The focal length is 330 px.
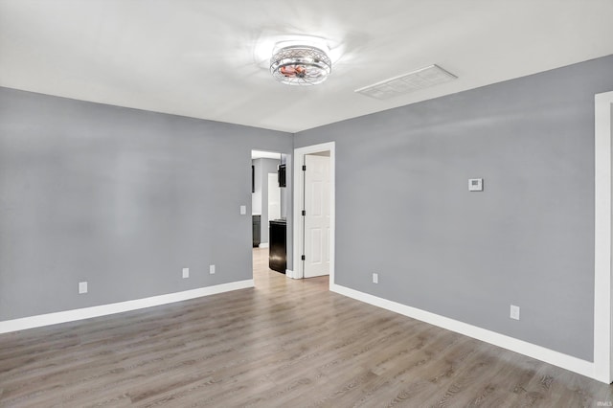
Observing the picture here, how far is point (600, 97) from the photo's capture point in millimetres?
2490

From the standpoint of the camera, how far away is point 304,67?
95.0 inches

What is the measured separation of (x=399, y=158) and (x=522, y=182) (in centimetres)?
137

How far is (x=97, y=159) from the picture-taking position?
3.78 metres

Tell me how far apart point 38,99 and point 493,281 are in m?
4.98

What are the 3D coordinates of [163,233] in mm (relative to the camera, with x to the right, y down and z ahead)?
(-1864, 380, 4238)

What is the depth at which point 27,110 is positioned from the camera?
3.39 meters

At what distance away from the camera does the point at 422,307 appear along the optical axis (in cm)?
370

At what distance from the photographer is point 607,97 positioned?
245cm

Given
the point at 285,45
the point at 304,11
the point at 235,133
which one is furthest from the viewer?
the point at 235,133

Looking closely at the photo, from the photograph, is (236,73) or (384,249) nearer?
(236,73)

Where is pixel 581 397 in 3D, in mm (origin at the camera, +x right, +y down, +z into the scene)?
(1909, 1345, 2258)

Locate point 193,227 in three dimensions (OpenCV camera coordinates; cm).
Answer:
(-155, 32, 448)

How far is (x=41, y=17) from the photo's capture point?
78.2 inches

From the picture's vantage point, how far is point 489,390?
2.36 m

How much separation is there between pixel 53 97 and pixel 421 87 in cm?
389

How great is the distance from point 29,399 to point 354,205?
369 centimetres

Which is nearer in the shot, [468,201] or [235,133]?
[468,201]

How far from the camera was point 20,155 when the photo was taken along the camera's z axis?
3355 millimetres

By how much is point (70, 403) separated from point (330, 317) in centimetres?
246

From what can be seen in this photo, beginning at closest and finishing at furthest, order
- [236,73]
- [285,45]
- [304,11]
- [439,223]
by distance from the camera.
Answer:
[304,11] < [285,45] < [236,73] < [439,223]

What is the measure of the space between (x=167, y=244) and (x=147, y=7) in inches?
120
